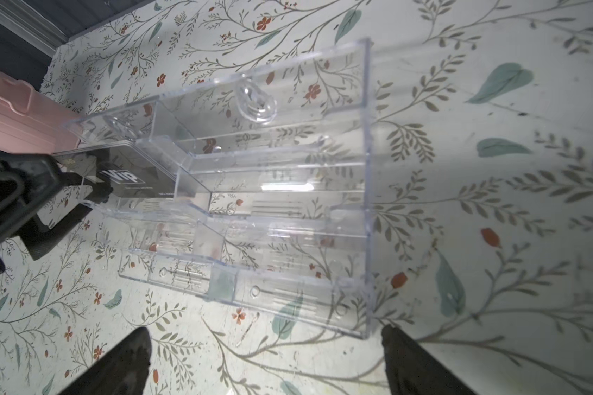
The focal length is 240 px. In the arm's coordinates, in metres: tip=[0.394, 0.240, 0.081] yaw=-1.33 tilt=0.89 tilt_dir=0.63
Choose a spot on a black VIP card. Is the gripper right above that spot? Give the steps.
Black VIP card: pixel (115, 163)
Where the gripper would land: (315, 325)
Gap right in the image ≈ -0.094 m
Gap up in the image ≈ 0.087 m
Image right, in the arm's axes = (cos(yaw), sin(yaw)) = (cos(-1.33), sin(-1.33)) = (0.238, -0.971)
Image up, in the arm's axes = (-sin(yaw), cos(yaw)) = (0.971, 0.238)
Move = gap right · image right + gap up · image up = -0.094 · (0.238, -0.971) + 0.087 · (0.971, 0.238) = (0.062, 0.112) m
Target = tip + move = (0.394, 0.240) + (0.062, 0.112) = (0.456, 0.352) m
Distance to move = √(0.062² + 0.112²) = 0.128 m
Lined up (within 0.02 m)? 0.128 ≥ 0.02, so no
